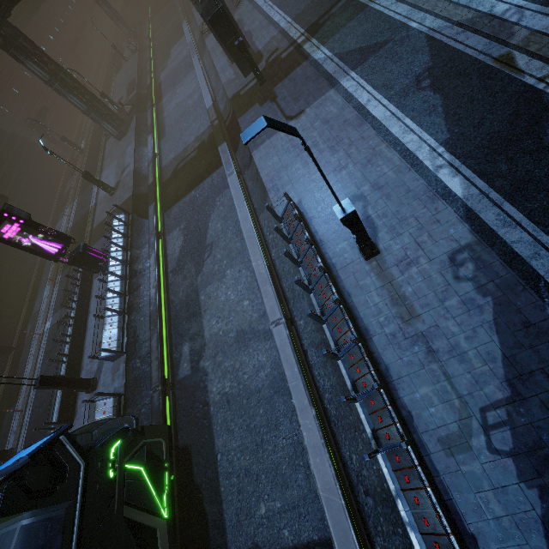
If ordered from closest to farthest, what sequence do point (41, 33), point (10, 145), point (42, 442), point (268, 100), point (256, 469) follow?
point (42, 442) < point (256, 469) < point (268, 100) < point (10, 145) < point (41, 33)

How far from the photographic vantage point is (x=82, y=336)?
16531 mm

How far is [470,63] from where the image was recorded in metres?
9.72

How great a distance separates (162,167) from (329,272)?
19.6 metres

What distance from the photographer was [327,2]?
16.7m

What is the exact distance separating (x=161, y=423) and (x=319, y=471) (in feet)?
23.0

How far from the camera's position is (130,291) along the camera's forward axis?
16.1 meters

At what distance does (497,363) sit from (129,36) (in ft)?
203

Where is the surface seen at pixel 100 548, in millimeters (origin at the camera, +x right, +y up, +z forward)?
(-4380, -6911, 6922)

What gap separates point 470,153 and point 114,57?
2166 inches

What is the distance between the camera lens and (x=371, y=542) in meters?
7.04

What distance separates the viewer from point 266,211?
1357 cm

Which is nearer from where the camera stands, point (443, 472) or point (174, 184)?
point (443, 472)

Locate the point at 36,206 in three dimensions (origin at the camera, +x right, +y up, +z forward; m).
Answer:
(-26.54, 7.60, 30.61)

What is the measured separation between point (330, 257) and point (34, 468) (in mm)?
10114

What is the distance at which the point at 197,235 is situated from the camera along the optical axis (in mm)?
16391

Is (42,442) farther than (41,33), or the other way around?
(41,33)

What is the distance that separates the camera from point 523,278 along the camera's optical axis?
6621 millimetres

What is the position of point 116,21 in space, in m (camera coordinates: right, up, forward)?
(-26.34, 42.19, 45.69)

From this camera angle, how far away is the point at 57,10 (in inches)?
2271

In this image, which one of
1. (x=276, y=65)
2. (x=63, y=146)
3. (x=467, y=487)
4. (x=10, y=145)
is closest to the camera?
(x=467, y=487)

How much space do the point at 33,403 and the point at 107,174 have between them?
19.8 metres

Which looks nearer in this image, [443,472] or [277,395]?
[443,472]
